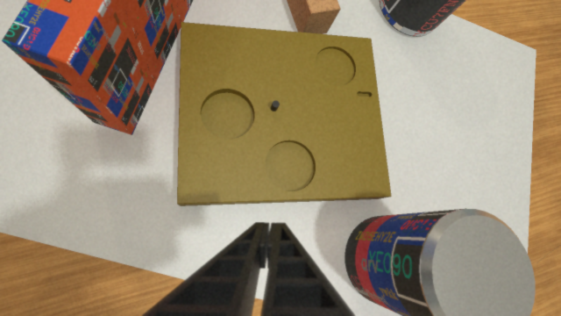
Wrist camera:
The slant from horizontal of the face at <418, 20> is 90°.
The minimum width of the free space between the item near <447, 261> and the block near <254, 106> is 15 millimetres.
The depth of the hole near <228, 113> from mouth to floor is 8 millimetres.
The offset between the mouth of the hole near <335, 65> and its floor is 4 millimetres.
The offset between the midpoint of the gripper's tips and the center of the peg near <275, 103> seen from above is 103 millimetres.
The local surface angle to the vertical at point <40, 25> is 90°.
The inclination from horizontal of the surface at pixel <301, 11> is 90°.
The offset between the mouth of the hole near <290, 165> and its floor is 6 millimetres.
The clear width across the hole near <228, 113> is 44 millimetres.
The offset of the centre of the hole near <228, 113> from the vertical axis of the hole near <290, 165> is 66 millimetres.
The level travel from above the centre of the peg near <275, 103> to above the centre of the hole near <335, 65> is 74 millimetres.
